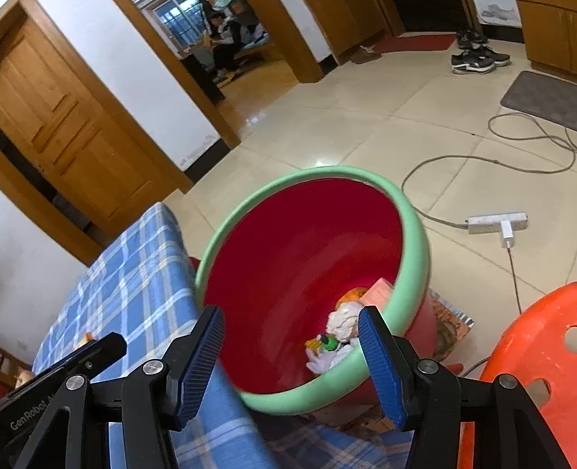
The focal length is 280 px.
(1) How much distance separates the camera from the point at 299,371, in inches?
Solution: 14.8 inches or so.
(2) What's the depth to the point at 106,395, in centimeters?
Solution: 6.3 centimeters.
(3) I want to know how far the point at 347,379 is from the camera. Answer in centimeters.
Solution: Approximately 15.0 centimeters.
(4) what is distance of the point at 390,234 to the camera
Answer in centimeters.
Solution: Close to 30.3 centimeters.
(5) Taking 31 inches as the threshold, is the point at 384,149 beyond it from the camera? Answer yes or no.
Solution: yes
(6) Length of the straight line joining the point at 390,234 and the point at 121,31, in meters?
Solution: 1.882 meters or so.
